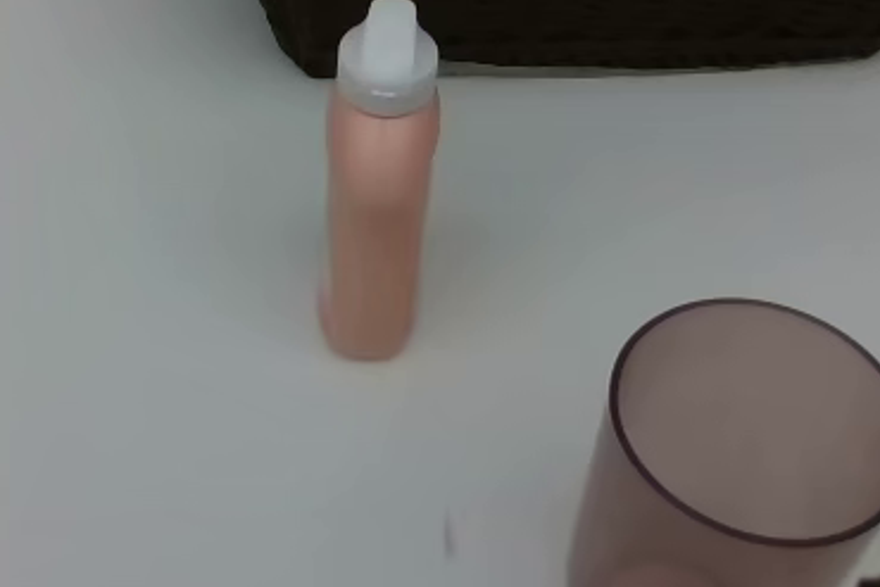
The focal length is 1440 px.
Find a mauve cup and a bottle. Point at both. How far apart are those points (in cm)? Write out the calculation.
Mauve cup: pixel (755, 452), depth ≈ 39.2 cm
Bottle: pixel (386, 105), depth ≈ 39.7 cm
Gap in the image plane ≈ 13.8 cm
Depth gap = 39.7 − 39.2 = 0.5 cm
Straight-line distance = √(gap in the image plane² + depth gap²) = √(13.8² + 0.5²) = 13.8 cm
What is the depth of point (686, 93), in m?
0.56
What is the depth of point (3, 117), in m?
0.54
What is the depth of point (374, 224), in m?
0.42
